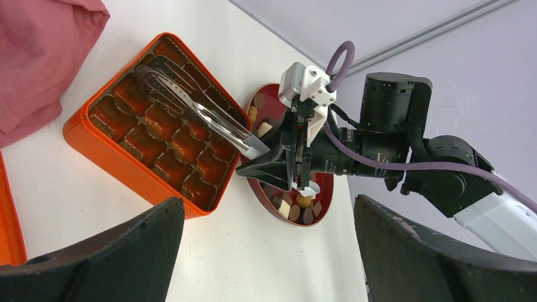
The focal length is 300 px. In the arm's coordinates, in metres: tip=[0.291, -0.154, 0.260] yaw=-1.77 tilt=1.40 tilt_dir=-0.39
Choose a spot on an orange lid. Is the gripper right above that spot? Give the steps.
Orange lid: at (1, 245)
Spot straight below the gripper: (84, 251)
Gap right in the picture ≈ -0.067 m
Gap up in the picture ≈ -0.003 m
Picture right, in the arm's axes = (cos(yaw), sin(yaw)) = (cos(-1.77), sin(-1.77)) = (-0.198, -0.980)
Picture up, in the arm's axes = (-sin(yaw), cos(yaw)) = (0.980, -0.198)
Move = gap right × picture right + gap up × picture up = -0.067 × (-0.198, -0.980) + (-0.003) × (0.980, -0.198) = (0.010, 0.066) m
New position = tip + move = (0.291, -0.154) + (0.010, 0.066) = (0.301, -0.088) m
Distance to move = √(0.010² + 0.066²) = 0.067 m
Lined up (within 0.02 m)? 0.067 ≥ 0.02, so no
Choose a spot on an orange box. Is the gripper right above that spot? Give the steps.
Orange box: at (161, 153)
Spot straight below the gripper: (84, 251)
Gap right in the picture ≈ 0.044 m
Gap up in the picture ≈ 0.116 m
Picture right, in the arm's axes = (cos(yaw), sin(yaw)) = (cos(-1.77), sin(-1.77)) = (-0.198, -0.980)
Picture up, in the arm's axes = (-sin(yaw), cos(yaw)) = (0.980, -0.198)
Move = gap right × picture right + gap up × picture up = 0.044 × (-0.198, -0.980) + 0.116 × (0.980, -0.198) = (0.105, -0.066) m
New position = tip + move = (0.291, -0.154) + (0.105, -0.066) = (0.396, -0.220) m
Distance to move = √(0.105² + (-0.066)²) = 0.124 m
Lined up (within 0.02 m)? 0.124 ≥ 0.02, so no
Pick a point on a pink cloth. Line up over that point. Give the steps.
Pink cloth: at (39, 34)
Spot straight below the gripper: (84, 251)
Gap right in the picture ≈ -0.101 m
Gap up in the picture ≈ 0.177 m
Picture right, in the arm's axes = (cos(yaw), sin(yaw)) = (cos(-1.77), sin(-1.77)) = (-0.198, -0.980)
Picture up, in the arm's axes = (-sin(yaw), cos(yaw)) = (0.980, -0.198)
Move = gap right × picture right + gap up × picture up = -0.101 × (-0.198, -0.980) + 0.177 × (0.980, -0.198) = (0.193, 0.064) m
New position = tip + move = (0.291, -0.154) + (0.193, 0.064) = (0.484, -0.090) m
Distance to move = √(0.193² + 0.064²) = 0.203 m
Already lined up (within 0.02 m)? 0.203 ≥ 0.02, so no
